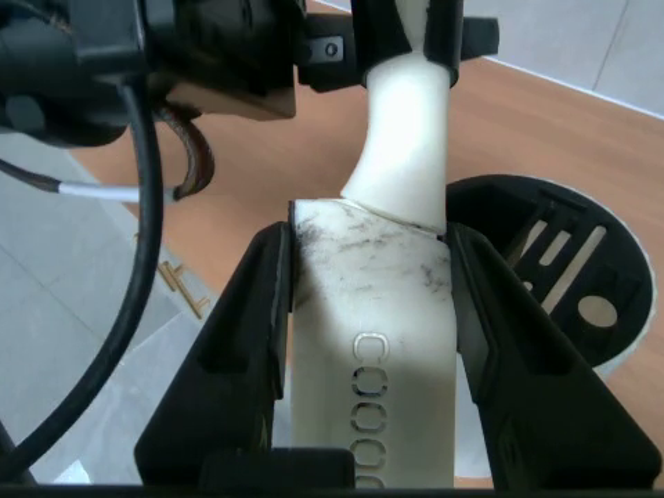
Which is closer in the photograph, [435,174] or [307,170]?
[435,174]

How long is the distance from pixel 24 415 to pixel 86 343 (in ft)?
0.781

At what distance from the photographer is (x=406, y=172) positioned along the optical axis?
5.13 inches

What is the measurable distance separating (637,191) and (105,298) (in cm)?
118.2

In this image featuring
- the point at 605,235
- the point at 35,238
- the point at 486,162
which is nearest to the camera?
the point at 605,235

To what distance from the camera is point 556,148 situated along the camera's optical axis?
2.131 ft

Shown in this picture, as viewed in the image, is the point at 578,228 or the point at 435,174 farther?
the point at 578,228

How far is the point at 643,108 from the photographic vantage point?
0.616m

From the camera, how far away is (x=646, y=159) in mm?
612

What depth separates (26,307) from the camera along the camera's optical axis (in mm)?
1045

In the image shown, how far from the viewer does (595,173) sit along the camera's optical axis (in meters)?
0.606

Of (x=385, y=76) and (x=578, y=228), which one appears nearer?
(x=385, y=76)

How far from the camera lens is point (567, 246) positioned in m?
0.271

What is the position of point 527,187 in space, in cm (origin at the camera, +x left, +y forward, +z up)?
(-13.1, 29.9, 4.1)

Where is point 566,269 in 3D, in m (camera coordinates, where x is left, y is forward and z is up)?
(-0.139, 0.264, -0.012)

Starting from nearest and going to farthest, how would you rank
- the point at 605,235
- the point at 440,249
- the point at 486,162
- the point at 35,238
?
the point at 440,249 < the point at 605,235 < the point at 486,162 < the point at 35,238

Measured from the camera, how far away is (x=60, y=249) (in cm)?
103.6

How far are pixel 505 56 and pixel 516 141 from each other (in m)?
0.152

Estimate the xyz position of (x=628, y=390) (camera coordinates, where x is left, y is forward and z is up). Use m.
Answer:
(-0.274, 0.409, -0.131)

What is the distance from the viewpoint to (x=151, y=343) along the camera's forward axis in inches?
56.52

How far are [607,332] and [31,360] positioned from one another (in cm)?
127.7

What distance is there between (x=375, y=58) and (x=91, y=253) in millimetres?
1134

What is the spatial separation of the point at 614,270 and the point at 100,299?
3.948ft
